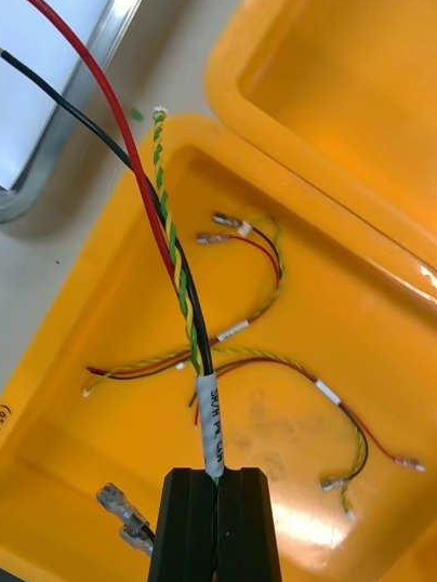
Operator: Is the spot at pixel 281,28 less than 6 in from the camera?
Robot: nope
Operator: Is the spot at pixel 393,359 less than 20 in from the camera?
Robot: yep
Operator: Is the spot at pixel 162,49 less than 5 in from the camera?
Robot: nope
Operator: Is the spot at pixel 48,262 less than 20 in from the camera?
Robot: yep
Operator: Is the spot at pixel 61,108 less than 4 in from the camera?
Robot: nope
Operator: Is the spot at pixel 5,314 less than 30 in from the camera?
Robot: yep
